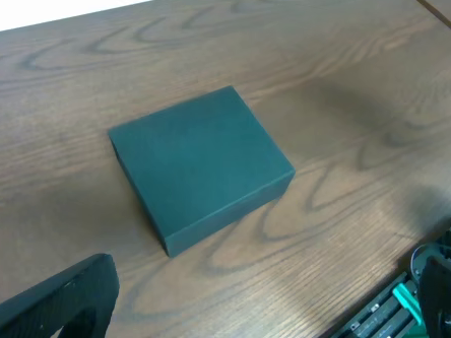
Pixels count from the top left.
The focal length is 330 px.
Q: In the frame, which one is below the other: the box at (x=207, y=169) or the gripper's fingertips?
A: the gripper's fingertips
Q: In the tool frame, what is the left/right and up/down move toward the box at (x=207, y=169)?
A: left by 79 millimetres, down by 143 millimetres
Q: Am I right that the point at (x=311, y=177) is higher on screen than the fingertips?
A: yes
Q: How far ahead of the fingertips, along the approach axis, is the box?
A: 326 millimetres
